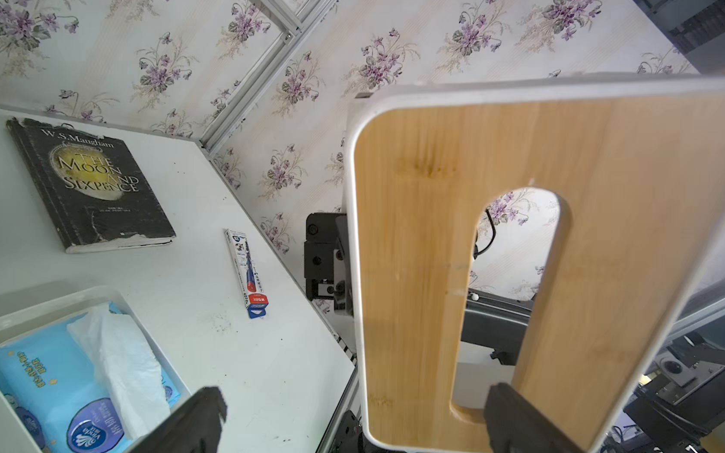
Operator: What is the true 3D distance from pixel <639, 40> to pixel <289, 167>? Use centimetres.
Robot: ~82.8 cm.
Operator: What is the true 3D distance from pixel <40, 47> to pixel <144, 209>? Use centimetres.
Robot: ~26.5 cm.
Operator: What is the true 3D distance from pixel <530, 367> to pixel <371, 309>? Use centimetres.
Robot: ~7.0 cm.
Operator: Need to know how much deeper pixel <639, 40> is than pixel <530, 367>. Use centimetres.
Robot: ~49.0 cm.
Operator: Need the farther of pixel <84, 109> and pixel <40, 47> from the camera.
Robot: Pixel <84, 109>.
